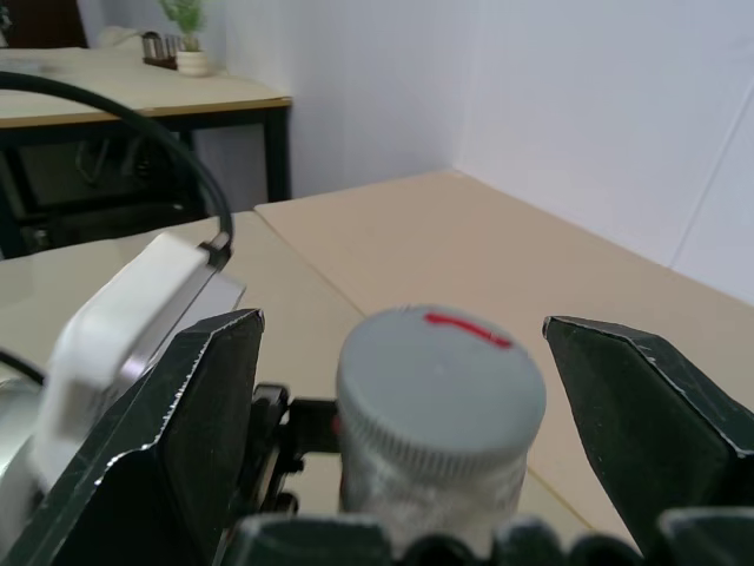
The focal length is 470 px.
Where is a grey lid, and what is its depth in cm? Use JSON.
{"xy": [441, 392], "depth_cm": 9.0}
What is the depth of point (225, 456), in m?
0.079
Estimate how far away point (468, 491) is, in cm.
8.4
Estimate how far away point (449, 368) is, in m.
0.096
